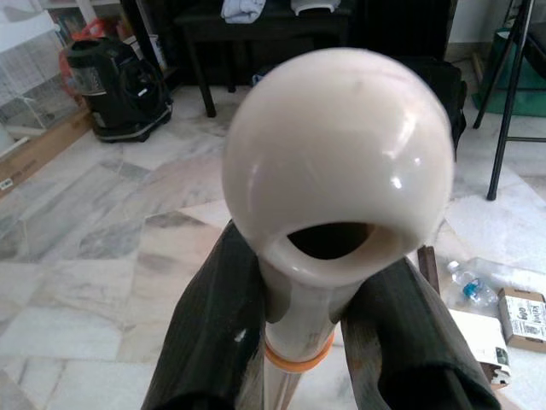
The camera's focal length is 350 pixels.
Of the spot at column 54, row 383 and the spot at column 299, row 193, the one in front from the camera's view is the spot at column 299, row 193.
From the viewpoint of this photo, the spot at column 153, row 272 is 98.4 cm away.
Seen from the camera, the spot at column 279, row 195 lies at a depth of 6.1 cm.
